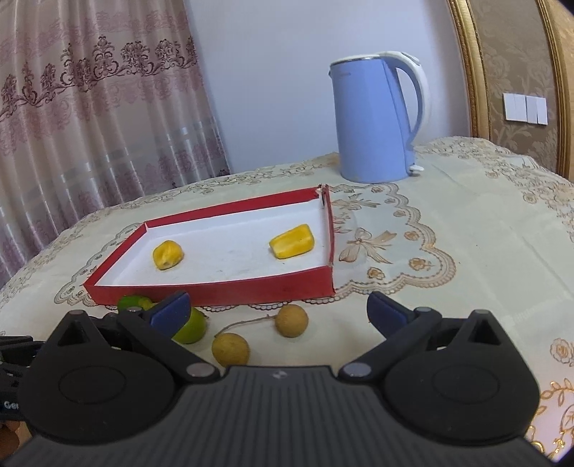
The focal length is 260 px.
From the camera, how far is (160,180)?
117.1cm

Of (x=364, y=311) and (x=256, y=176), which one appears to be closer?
(x=364, y=311)

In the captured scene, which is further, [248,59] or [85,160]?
[248,59]

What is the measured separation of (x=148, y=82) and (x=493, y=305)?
1.46 meters

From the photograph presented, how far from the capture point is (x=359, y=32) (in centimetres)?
85.9

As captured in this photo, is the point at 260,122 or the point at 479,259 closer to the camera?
the point at 479,259

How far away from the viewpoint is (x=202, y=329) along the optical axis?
0.21 meters

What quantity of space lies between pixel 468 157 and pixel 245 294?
56.5cm

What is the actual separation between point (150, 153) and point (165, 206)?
2.129ft

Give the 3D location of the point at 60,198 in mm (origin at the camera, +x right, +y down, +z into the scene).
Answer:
(-903, -119, 832)

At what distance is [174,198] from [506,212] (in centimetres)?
69.6

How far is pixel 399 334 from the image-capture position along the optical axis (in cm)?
7.1

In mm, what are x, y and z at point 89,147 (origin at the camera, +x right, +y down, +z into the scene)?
(-794, -335, 882)

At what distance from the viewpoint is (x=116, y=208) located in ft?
2.44

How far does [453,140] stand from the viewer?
24.24 inches

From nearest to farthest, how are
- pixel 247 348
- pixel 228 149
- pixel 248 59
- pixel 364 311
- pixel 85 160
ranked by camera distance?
1. pixel 247 348
2. pixel 364 311
3. pixel 85 160
4. pixel 248 59
5. pixel 228 149

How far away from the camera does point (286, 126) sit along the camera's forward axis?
1.25 meters

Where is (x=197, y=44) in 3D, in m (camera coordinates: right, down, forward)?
(-0.447, -1.013, 1.180)

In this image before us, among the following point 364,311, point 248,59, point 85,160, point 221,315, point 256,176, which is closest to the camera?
point 364,311

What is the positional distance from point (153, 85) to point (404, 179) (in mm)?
1254

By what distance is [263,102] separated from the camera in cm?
123.1

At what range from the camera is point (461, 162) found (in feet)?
1.50

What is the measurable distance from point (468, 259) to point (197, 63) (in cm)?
152.5
